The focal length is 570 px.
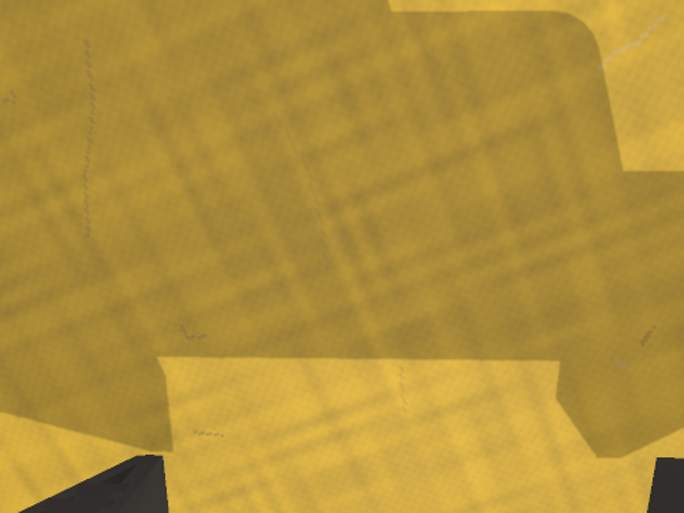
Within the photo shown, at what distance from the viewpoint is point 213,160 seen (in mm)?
97

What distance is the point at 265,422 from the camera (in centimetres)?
11.2

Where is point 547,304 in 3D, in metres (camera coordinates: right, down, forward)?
(0.037, 0.009, 0.103)

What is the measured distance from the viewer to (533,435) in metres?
0.112

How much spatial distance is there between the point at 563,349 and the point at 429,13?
0.210 ft

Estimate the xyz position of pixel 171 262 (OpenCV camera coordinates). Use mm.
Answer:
(-31, 1, 102)

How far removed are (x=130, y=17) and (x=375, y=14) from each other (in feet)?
0.128

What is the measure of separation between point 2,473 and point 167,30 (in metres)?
0.095

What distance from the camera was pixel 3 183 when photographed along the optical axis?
0.324 ft

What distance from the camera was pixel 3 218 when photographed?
0.101 metres

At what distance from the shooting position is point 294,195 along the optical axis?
98 mm

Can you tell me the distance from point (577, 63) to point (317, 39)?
42 millimetres

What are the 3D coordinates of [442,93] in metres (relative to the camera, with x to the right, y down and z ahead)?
(0.016, -0.027, 0.093)

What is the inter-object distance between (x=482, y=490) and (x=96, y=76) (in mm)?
106

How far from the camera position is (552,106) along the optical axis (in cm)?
9.3

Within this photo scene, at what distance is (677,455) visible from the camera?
11.2cm

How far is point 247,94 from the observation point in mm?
94
